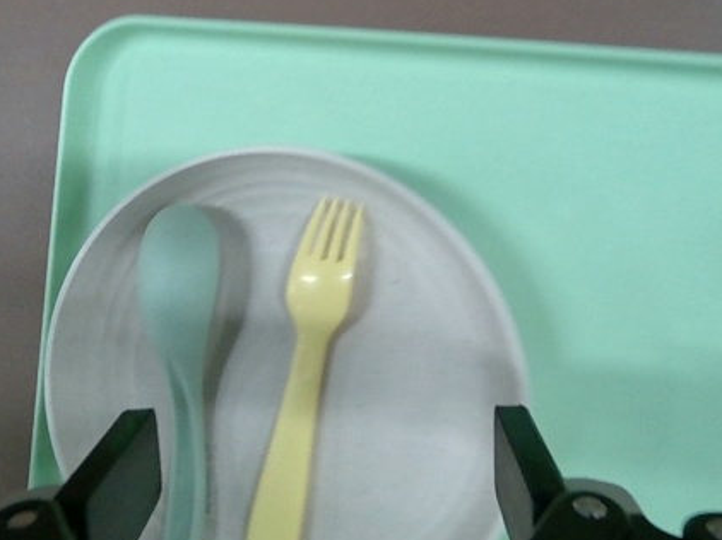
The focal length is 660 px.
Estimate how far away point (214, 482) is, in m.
0.28
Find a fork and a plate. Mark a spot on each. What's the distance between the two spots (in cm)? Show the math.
Fork: at (322, 269), depth: about 25.9 cm
Plate: at (425, 361), depth: about 26.5 cm
Offset across the image: about 5.5 cm
Depth offset = 26.5 - 25.9 = 0.6 cm
Straight-line distance = sqrt(offset across the image^2 + depth offset^2) = sqrt(5.5^2 + 0.6^2) = 5.5 cm
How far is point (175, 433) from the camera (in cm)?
27.4
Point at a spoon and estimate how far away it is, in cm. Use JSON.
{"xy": [178, 252], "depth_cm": 25.8}
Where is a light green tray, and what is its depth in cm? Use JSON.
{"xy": [686, 221], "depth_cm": 24.9}
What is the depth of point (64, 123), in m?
0.29
